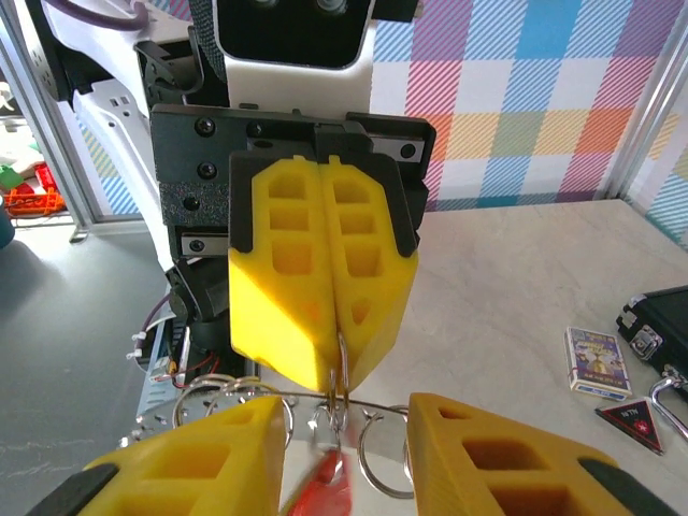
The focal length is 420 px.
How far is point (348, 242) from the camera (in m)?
0.111
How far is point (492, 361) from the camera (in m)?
0.524
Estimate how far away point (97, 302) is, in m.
0.593
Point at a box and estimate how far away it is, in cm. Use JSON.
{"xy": [598, 373], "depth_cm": 49.0}
